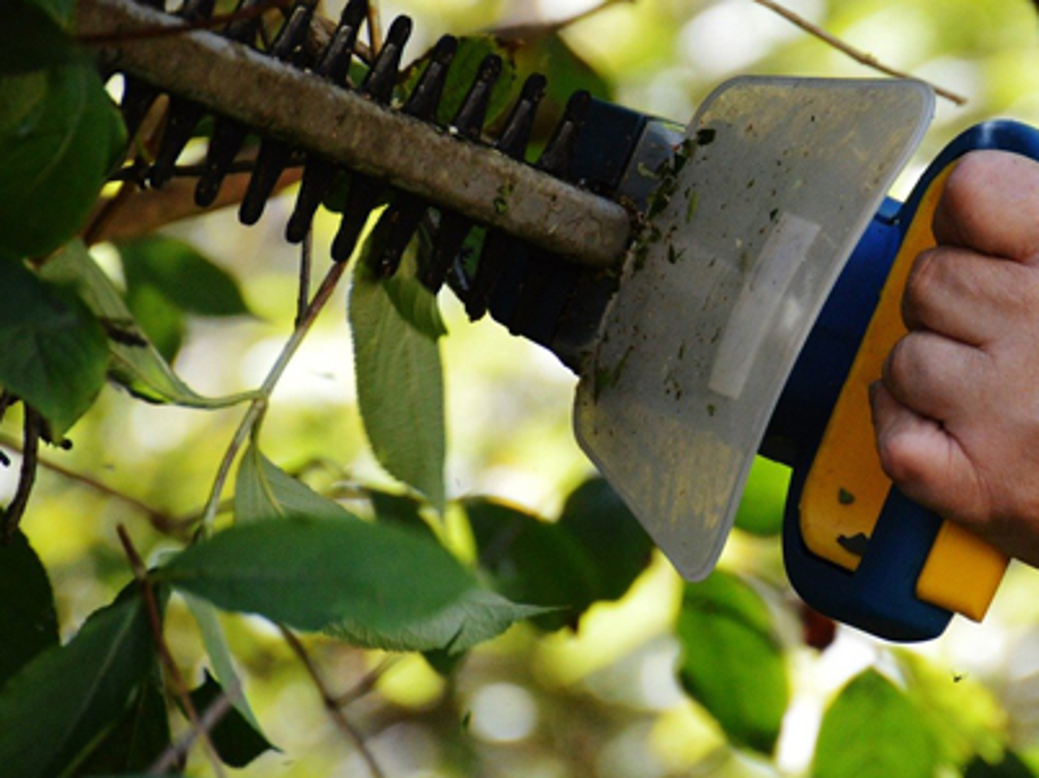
> Length of the blue handle @ column 825, row 381 (longest side)?
Somewhere around 13.9 cm.
> How far is the transparent hand guard from me, looking through this camera?
65.3 cm or so.
> how far is it the transparent hand guard @ column 735, row 290 to the blue handle @ column 825, row 381
About 5.4 cm, straight-line.
